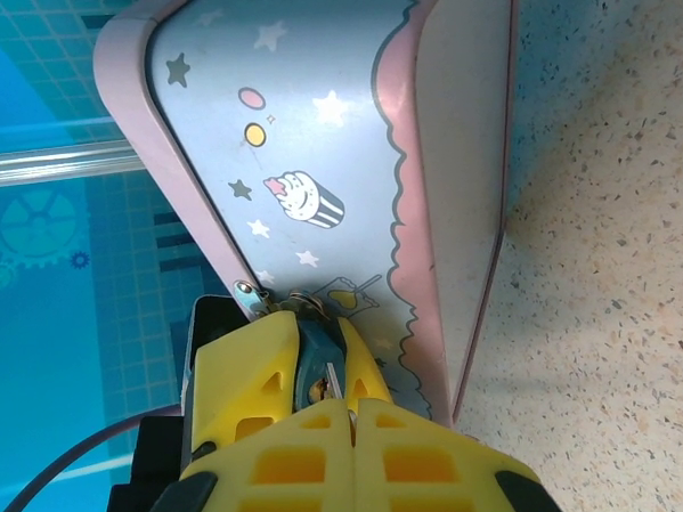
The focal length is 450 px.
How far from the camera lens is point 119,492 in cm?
14.9

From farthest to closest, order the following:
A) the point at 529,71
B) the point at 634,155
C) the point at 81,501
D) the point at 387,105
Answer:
the point at 81,501, the point at 529,71, the point at 634,155, the point at 387,105

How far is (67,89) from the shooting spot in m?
0.645

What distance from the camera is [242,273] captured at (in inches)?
5.38

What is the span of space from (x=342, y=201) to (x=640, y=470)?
0.177 metres

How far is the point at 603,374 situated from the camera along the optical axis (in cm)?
19.4

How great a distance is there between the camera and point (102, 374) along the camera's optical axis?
2.301ft

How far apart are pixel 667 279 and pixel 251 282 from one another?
14.4 centimetres

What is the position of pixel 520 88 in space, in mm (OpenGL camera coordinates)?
(88, 83, -217)

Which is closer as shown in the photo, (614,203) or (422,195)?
(422,195)

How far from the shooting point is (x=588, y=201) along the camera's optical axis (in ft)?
0.609

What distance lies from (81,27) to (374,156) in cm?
62.6

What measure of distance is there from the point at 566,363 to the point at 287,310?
154mm

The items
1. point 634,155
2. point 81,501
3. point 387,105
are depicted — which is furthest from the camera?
point 81,501

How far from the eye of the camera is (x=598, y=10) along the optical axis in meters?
0.165

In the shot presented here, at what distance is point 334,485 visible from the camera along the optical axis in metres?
0.060

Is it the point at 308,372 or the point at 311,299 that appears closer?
the point at 308,372

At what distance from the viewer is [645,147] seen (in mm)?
155

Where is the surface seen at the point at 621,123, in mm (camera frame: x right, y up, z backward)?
(104, 49, -163)

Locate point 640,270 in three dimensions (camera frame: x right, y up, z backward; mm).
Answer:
(113, -6, -166)

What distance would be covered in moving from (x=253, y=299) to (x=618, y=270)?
143 millimetres

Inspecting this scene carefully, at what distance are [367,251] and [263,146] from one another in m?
0.038
